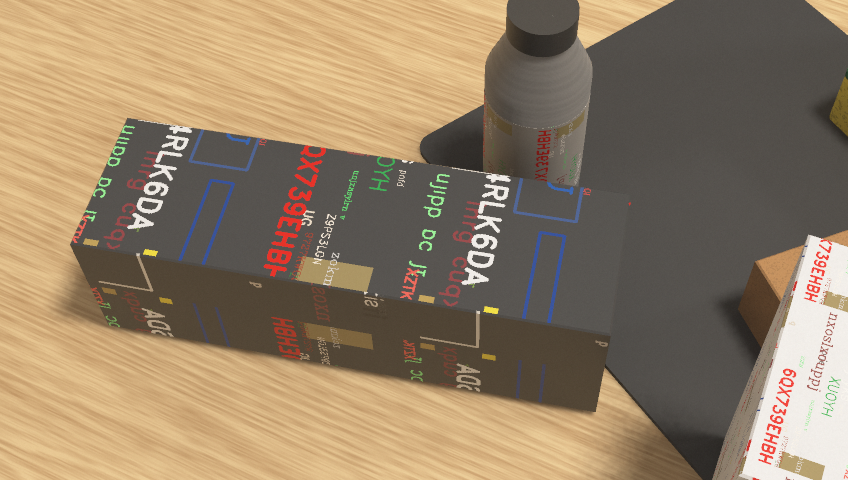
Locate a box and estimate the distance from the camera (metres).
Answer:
[357, 261], 0.494 metres

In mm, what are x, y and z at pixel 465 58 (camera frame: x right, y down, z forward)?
(22, -97, 650)

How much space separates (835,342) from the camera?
0.370 metres

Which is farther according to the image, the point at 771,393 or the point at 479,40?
the point at 479,40

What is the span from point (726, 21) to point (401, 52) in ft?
0.579

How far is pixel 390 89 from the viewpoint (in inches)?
25.17

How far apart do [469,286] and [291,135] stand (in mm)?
178

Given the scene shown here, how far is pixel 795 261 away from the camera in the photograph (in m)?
0.520

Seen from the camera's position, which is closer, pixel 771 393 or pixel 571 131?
pixel 771 393

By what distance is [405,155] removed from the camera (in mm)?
614

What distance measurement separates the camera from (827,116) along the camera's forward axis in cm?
61.7

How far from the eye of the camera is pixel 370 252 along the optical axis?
19.54 inches

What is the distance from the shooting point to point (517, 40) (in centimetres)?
50.0

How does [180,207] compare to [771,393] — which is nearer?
[771,393]

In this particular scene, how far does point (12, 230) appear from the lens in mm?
595

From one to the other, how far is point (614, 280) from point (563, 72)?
0.091 m

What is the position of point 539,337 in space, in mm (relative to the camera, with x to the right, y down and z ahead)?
(46, 39, 485)

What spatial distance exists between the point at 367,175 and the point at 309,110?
12.6 centimetres
